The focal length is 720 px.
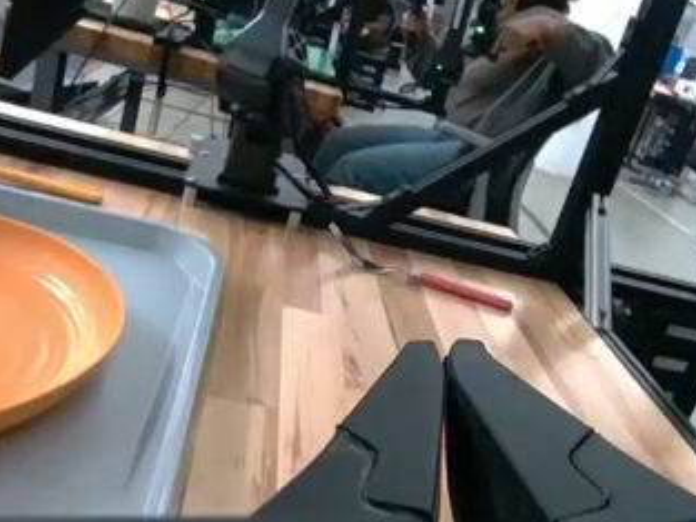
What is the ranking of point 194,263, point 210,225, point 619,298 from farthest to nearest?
point 619,298
point 210,225
point 194,263

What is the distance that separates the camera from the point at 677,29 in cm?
72.4

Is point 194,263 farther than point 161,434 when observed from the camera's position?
Yes

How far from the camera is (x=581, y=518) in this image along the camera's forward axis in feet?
0.190

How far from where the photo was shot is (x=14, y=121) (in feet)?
2.547

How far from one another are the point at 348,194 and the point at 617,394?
1.264 ft

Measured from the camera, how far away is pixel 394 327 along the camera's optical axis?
1.939 ft

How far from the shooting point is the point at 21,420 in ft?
1.175

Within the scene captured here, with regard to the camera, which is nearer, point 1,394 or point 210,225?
point 1,394

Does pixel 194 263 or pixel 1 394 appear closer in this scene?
pixel 1 394

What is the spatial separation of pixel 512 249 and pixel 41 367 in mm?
555

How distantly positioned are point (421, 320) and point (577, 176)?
0.292 m

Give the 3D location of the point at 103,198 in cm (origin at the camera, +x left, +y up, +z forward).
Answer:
(22.2, 5.7, 67.2)

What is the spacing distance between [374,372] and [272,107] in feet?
1.066

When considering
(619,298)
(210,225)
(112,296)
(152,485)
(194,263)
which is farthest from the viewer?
(619,298)

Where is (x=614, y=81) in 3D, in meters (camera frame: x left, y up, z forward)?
(-0.283, 0.191, 0.742)

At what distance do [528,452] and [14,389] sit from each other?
372 millimetres

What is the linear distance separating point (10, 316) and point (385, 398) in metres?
0.421

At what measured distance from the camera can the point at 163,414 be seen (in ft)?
1.324

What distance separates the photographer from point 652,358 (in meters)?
0.856

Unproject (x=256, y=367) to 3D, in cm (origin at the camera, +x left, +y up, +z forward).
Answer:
(5.9, -7.1, 48.3)

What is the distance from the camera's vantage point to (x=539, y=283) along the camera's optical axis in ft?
2.585

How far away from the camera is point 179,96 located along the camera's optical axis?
1.994 metres
